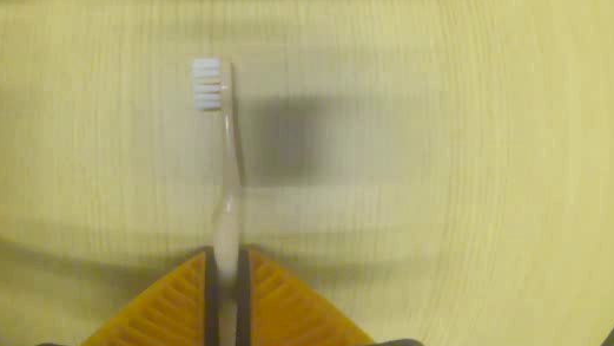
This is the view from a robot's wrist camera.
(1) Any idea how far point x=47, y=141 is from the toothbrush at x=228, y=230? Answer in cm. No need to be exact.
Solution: 9 centimeters
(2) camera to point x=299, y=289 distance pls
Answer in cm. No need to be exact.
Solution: 13 centimeters
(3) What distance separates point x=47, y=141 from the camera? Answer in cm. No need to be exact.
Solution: 14 centimeters
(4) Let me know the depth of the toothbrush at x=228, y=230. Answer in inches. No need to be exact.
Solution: 6 inches
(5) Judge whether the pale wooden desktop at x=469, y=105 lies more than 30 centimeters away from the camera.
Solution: no
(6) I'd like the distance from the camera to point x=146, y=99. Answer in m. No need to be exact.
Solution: 0.14 meters
